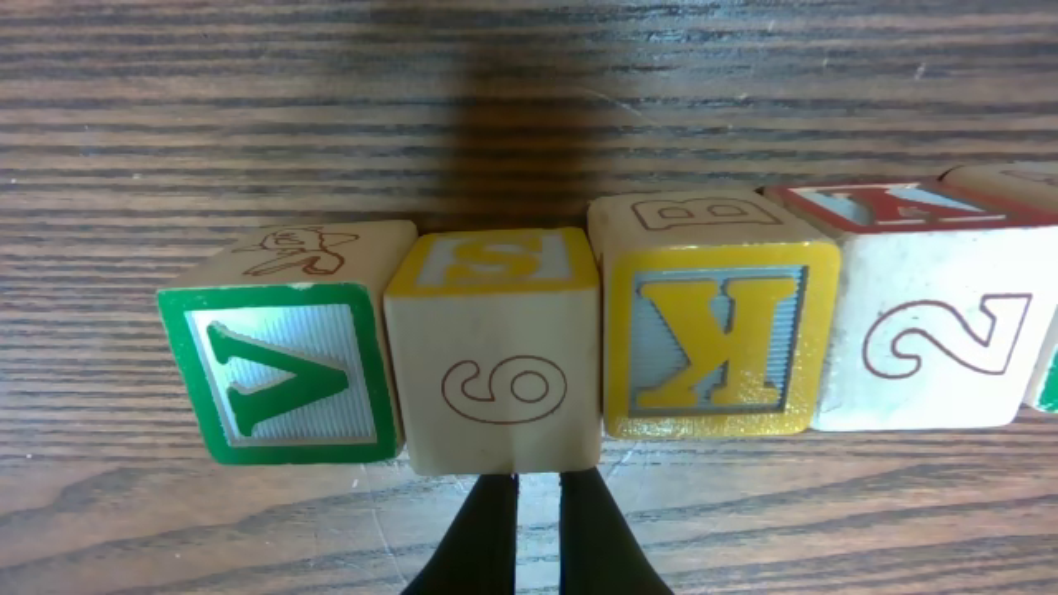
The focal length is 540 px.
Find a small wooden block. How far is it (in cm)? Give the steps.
Position in the image: (721, 270)
Opposite edges: (606, 318), (832, 308)
Size in the image = sqrt((832 - 606)^2 + (318 - 308)^2) = 226 px
True size ≈ 3.0 cm
Depth = focal length * true size / size in the image = 540 * 3.0 / 226 = 7.2 cm
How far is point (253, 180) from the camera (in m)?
0.095
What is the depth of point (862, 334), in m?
0.072
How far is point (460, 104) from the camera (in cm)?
8.9
